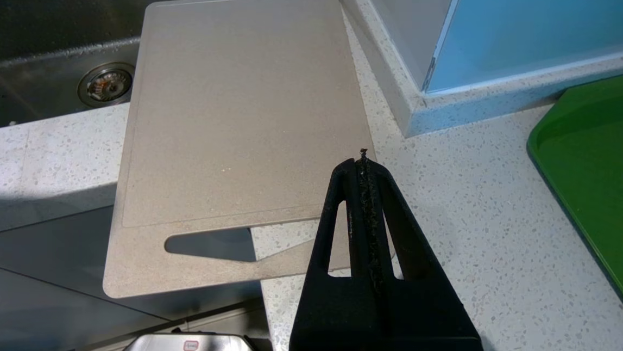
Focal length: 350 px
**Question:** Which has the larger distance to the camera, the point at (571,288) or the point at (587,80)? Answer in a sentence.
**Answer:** Of the point at (571,288) and the point at (587,80), the one sitting further away is the point at (587,80).

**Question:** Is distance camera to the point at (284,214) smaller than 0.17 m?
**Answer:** No

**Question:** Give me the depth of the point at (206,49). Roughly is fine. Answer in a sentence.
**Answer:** The photo places the point at (206,49) at a depth of 0.42 m.

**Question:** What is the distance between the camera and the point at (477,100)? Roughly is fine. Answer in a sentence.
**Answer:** Seen from the camera, the point at (477,100) lies at a depth of 0.32 m.

